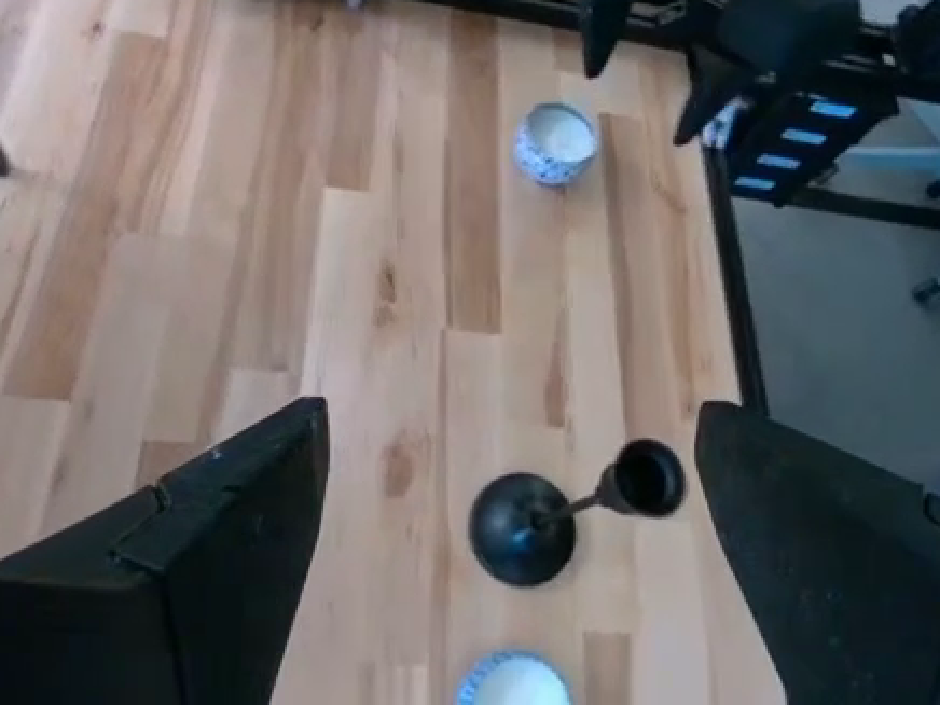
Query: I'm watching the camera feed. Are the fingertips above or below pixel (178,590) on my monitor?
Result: above
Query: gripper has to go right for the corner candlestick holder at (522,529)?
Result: yep
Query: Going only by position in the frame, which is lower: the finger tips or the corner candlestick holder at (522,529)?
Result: the corner candlestick holder at (522,529)
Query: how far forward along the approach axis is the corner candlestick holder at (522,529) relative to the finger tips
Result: 25.6 cm
